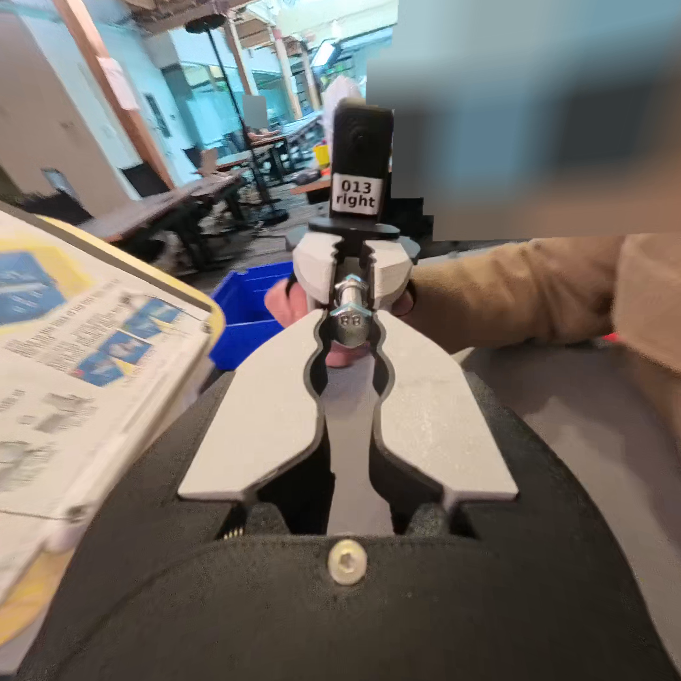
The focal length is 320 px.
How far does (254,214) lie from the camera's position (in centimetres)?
440.8

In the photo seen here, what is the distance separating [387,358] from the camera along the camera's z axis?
0.323 feet

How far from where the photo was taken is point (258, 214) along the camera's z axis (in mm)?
4376

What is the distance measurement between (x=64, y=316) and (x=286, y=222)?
4068 millimetres

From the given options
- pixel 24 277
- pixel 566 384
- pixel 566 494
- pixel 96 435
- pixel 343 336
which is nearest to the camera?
pixel 566 494

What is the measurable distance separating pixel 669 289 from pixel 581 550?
1.024ft

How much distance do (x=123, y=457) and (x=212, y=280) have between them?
3.068 meters

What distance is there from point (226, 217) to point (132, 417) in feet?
16.242

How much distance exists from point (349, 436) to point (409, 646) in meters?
0.376

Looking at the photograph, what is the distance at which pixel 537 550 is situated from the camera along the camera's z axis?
2.09 inches

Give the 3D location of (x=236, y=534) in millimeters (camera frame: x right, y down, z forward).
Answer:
(-20, 37, 62)

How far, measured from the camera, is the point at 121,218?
7.606 feet

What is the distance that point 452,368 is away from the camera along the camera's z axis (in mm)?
94

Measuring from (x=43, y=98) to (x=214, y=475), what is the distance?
7705 millimetres

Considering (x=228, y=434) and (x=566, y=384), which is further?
(x=566, y=384)

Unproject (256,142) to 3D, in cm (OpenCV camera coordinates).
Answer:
(-117.7, -279.3, 448.9)

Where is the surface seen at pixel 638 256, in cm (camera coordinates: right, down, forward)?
(26.8, -7.7, 27.8)

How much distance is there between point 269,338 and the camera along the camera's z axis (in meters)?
0.504

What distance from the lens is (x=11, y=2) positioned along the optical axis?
13.646 ft

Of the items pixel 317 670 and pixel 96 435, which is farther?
pixel 96 435

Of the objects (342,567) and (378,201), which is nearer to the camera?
(342,567)

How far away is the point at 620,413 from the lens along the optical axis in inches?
13.61

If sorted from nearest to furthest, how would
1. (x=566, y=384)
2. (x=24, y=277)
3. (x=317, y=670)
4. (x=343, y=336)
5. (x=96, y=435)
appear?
(x=317, y=670), (x=343, y=336), (x=96, y=435), (x=24, y=277), (x=566, y=384)
